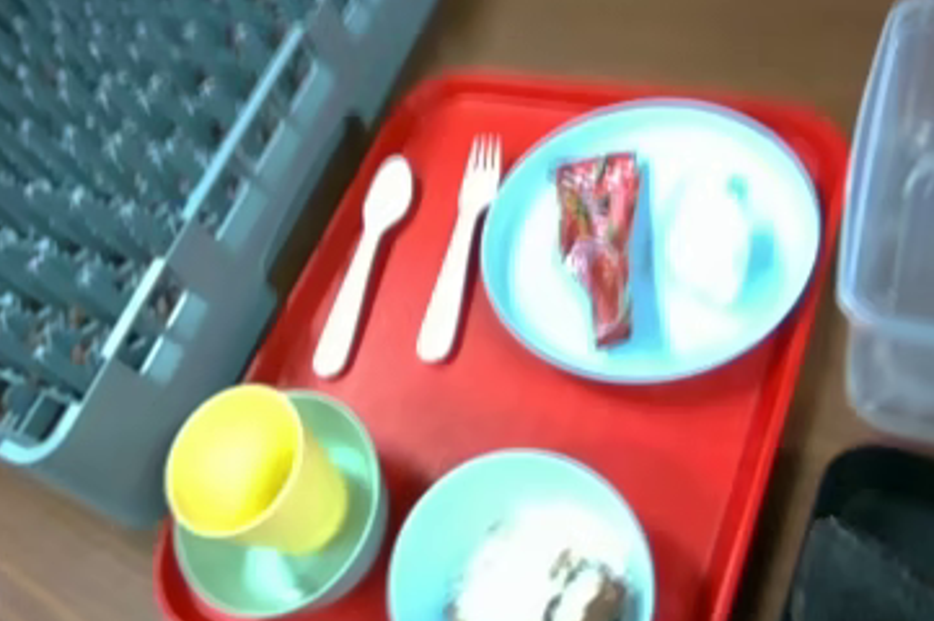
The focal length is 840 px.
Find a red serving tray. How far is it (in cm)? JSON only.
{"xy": [679, 435], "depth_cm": 42.5}
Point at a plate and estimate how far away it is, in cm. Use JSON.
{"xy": [697, 143], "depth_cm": 50.1}
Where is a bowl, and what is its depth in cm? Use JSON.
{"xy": [508, 479], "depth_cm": 42.6}
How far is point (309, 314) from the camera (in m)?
0.55
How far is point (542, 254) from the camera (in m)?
0.51
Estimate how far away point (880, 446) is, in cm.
35.4
